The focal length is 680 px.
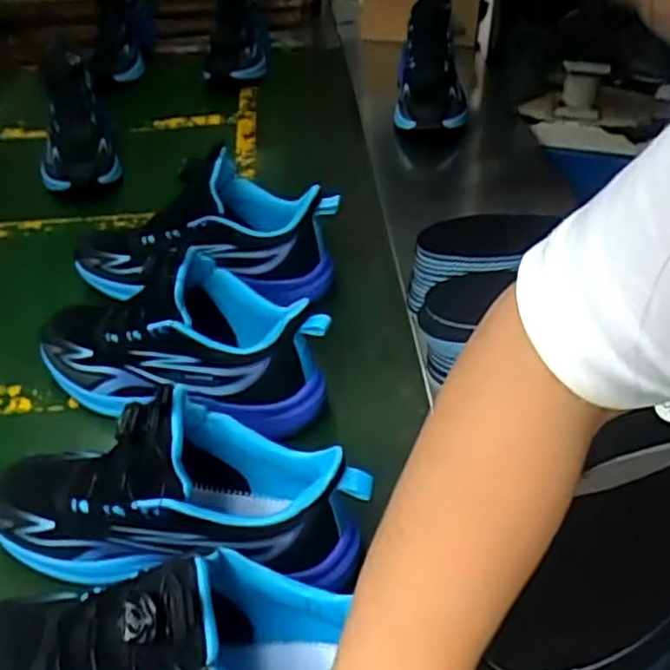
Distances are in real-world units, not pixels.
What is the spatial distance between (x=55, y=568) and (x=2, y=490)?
70 mm

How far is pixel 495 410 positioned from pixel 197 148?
1.11 m

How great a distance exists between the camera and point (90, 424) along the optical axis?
25.57 inches

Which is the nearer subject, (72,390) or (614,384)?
(614,384)

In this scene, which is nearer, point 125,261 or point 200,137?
point 125,261

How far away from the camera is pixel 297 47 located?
1.75 metres

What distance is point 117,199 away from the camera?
1056mm

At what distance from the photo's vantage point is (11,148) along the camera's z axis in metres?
1.23

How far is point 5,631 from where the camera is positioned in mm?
432

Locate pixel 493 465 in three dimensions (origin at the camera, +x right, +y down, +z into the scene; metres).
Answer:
(0.056, 0.046, 0.240)

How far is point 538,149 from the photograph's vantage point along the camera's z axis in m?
1.44

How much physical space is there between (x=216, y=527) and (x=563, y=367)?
0.925 feet

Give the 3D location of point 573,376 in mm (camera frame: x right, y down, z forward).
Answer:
(78, 14, 224)

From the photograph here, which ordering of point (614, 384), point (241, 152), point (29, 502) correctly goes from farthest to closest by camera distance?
point (241, 152), point (29, 502), point (614, 384)

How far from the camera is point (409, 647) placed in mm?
250

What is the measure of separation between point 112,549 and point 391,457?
26.5cm

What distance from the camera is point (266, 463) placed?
490 millimetres

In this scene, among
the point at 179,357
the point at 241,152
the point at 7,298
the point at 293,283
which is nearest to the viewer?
the point at 179,357

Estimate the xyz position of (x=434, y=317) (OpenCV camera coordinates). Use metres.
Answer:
(0.087, -0.016, 0.597)

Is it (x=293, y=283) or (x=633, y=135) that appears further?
(x=633, y=135)

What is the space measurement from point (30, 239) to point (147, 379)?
0.42 metres

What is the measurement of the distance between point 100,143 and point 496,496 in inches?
36.30

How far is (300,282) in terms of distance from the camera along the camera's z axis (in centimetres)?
72.3
